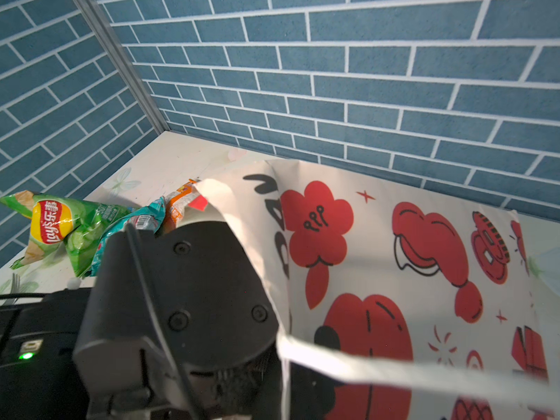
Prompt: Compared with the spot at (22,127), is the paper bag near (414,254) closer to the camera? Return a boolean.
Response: True

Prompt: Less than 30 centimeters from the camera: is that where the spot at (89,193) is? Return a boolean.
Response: False

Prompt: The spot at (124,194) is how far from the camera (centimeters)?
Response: Approx. 60.3 centimeters

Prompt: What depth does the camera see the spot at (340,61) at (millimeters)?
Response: Approx. 377 millimeters

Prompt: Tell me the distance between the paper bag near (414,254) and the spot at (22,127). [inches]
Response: Approx. 31.2 inches

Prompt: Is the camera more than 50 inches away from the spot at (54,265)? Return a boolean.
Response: False

